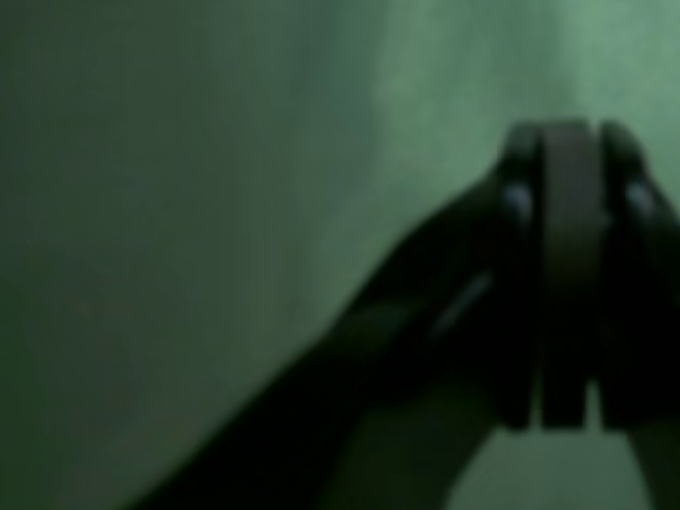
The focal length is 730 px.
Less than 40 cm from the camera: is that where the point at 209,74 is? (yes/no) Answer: yes
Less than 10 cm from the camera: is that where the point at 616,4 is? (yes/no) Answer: no
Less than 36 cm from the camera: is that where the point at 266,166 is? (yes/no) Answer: yes
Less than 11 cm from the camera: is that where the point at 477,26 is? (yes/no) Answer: no
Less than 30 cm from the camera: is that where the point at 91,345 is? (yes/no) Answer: yes
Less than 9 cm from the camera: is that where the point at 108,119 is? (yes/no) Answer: no
